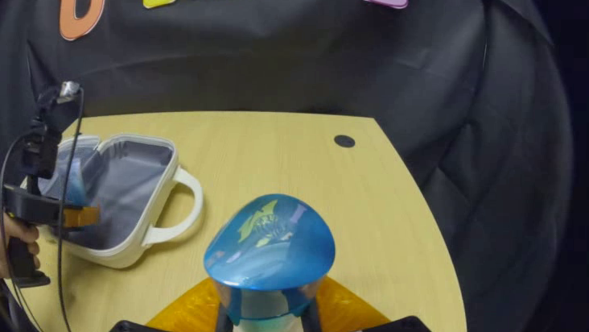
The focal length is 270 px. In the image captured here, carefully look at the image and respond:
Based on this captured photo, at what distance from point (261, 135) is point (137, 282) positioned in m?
0.468

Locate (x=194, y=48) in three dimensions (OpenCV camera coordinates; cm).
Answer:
(-25.4, -36.1, 60.8)

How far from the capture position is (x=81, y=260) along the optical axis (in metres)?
0.313

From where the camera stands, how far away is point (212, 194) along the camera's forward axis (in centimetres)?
47.5

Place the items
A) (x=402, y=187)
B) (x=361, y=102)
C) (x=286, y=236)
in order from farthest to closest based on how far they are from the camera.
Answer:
(x=361, y=102), (x=402, y=187), (x=286, y=236)

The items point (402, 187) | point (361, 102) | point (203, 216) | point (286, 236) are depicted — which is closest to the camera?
point (286, 236)

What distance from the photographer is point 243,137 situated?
0.638 m

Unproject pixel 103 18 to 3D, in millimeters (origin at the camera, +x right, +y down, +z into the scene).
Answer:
(-505, -485, 479)

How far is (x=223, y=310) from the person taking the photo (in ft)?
0.303

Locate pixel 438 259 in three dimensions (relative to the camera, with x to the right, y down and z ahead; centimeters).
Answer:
(26.9, 18.4, 40.6)

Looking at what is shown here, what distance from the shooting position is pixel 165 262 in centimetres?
34.7

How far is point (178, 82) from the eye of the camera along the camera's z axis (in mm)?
670

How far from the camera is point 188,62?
63.3cm

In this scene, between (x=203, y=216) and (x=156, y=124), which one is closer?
(x=203, y=216)

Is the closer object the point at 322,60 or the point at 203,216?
the point at 203,216

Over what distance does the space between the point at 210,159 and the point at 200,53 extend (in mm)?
340

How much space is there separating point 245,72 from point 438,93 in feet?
2.004

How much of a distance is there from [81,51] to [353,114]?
87.9cm

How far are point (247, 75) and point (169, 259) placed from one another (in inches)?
21.86

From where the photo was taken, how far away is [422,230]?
457 millimetres

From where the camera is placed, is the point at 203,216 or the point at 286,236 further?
the point at 203,216

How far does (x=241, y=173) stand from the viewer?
532 mm

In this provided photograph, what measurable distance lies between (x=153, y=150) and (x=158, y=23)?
0.413 m
